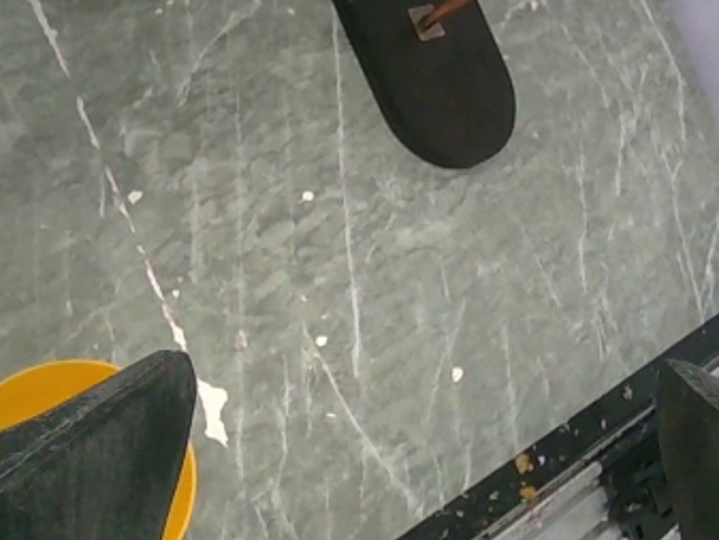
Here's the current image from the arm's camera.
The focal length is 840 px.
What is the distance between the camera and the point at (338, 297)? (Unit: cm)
It's 54.2 cm away.
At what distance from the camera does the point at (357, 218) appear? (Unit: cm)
Somewhere near 56.2 cm.
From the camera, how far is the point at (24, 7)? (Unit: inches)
The point at (24, 7) sits about 18.9 in away.
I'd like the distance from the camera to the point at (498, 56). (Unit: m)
Close to 0.639 m.
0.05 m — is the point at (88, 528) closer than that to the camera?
nope
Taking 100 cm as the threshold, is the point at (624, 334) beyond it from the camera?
nope
